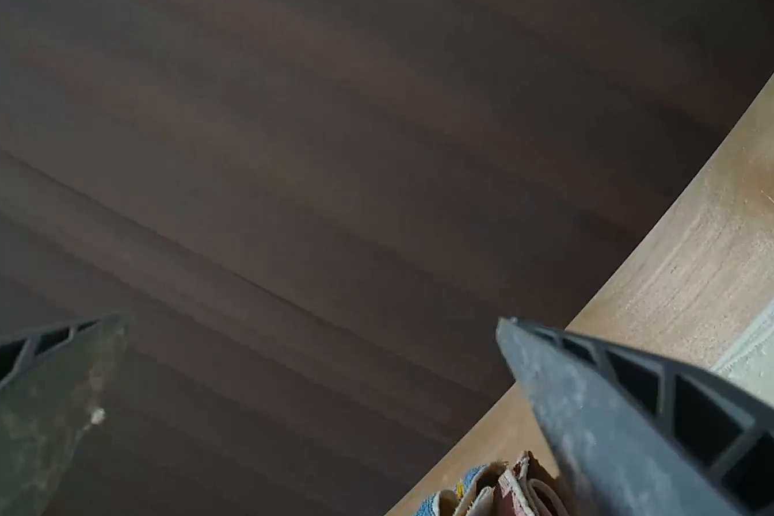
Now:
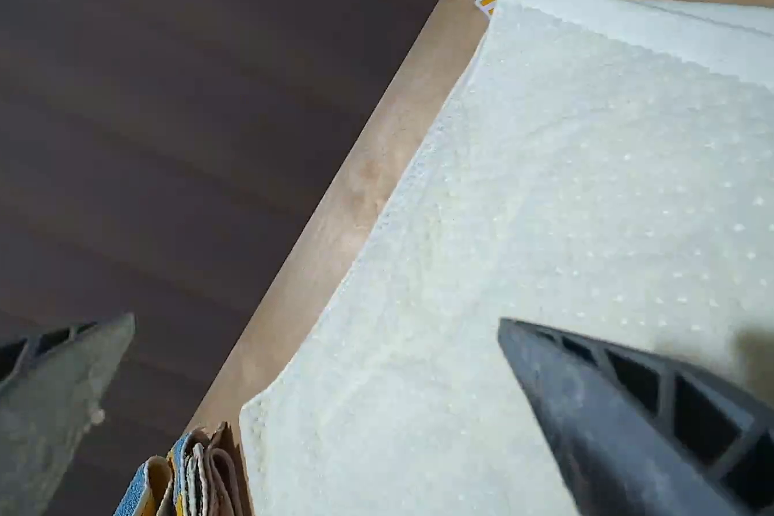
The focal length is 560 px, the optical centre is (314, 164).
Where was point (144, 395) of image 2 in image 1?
[364, 373]
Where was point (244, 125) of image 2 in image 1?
[508, 90]
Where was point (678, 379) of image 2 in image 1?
on the gripper
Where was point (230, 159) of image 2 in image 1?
[487, 129]
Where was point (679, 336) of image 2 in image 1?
out of view
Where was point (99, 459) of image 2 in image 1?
[310, 431]
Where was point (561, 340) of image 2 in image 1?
on the gripper
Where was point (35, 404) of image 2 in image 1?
on the gripper
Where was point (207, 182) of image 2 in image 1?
[458, 153]
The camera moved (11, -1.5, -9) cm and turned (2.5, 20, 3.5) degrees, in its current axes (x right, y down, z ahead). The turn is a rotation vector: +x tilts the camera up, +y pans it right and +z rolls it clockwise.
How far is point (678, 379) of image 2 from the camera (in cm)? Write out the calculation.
In image 1: it moves with the camera, so can't triangulate
Depth by eye ~ 7.2 cm
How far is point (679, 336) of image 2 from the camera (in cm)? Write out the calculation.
In image 1: out of view, so can't triangulate
Depth by eye ~ 15.7 cm
